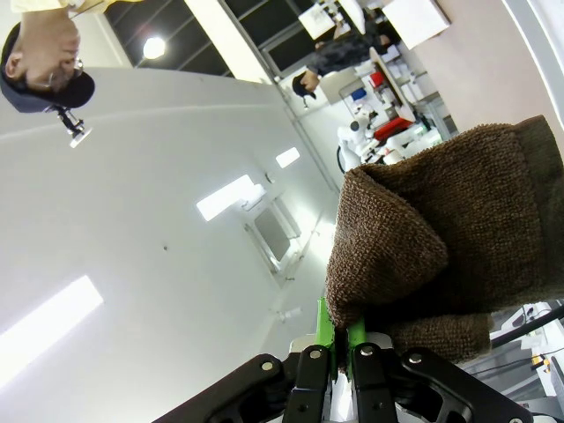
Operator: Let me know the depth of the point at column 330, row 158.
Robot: 6.036 meters
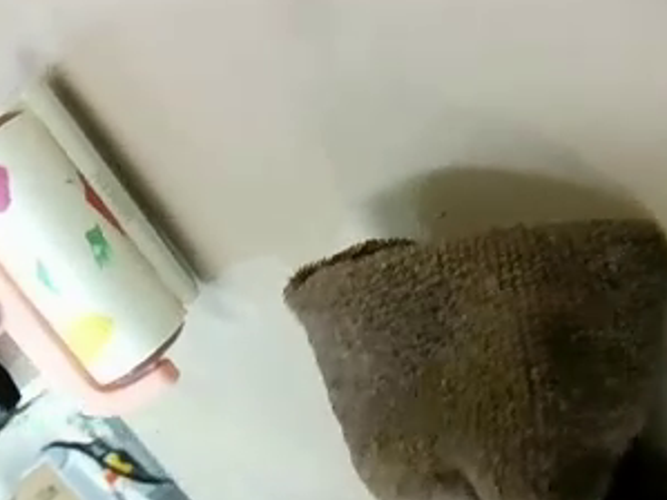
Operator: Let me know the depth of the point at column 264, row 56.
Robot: 0.190 meters
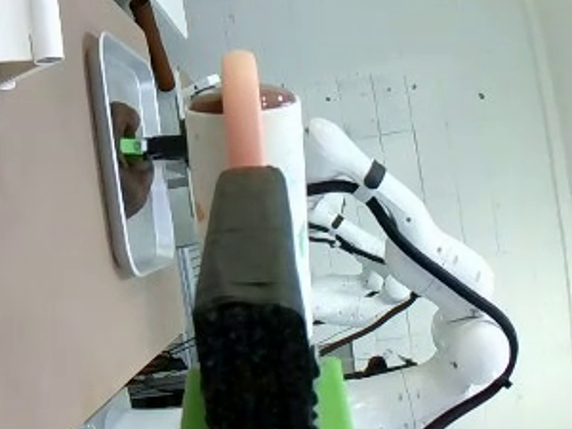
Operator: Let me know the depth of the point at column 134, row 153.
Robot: 1.021 meters
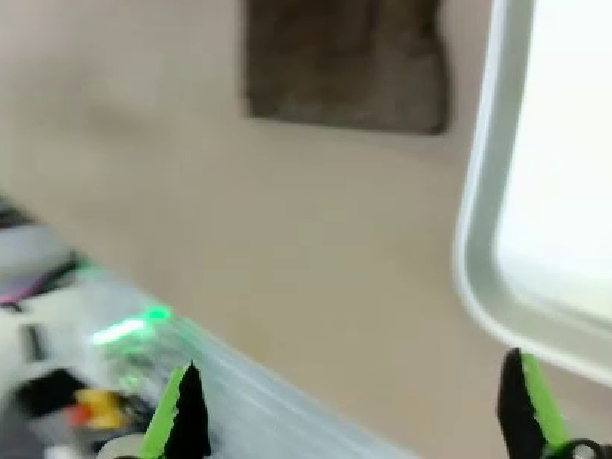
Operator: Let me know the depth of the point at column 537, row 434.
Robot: 0.098 meters
